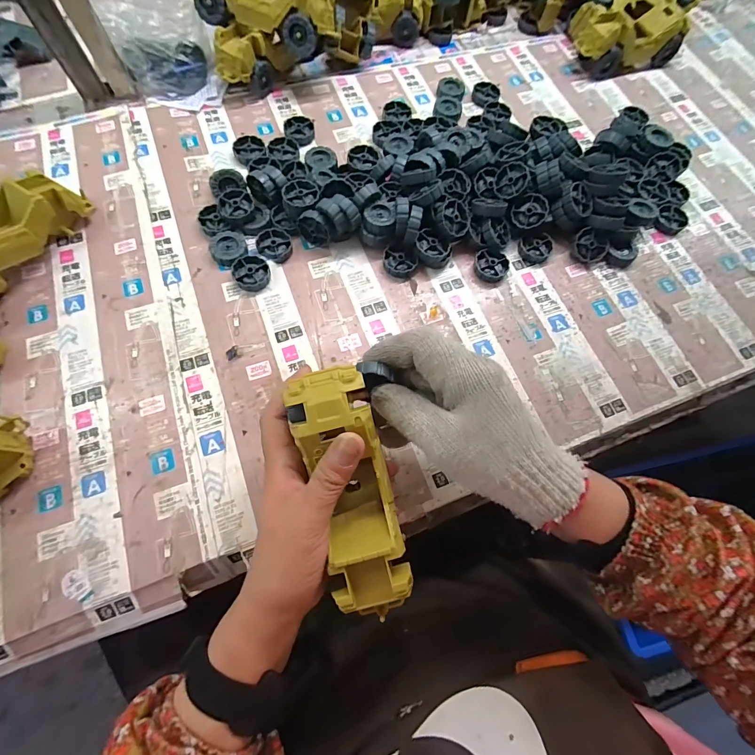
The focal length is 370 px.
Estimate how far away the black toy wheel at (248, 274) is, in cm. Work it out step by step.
Edges: (231, 274), (270, 274)
Real span ~ 4.2 cm
Apparent span = 270 - 231 = 39 px
Depth = focal length * real span / apparent span = 370 * 4.2 / 39 = 39.8 cm
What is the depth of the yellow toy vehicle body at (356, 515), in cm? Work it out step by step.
Edges: (331, 366), (364, 614)
Real span ~ 17.3 cm
Apparent span = sqrt((364 - 331)**2 + (614 - 366)**2) = 250 px
Depth = focal length * real span / apparent span = 370 * 17.3 / 250 = 25.6 cm
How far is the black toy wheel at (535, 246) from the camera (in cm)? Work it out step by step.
Edges: (517, 248), (553, 248)
Real span ~ 4.2 cm
Apparent span = 553 - 517 = 36 px
Depth = focal length * real span / apparent span = 370 * 4.2 / 36 = 43.2 cm
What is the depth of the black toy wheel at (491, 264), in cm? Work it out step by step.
Edges: (473, 266), (509, 266)
Real span ~ 4.1 cm
Apparent span = 509 - 473 = 36 px
Depth = focal length * real span / apparent span = 370 * 4.1 / 36 = 42.1 cm
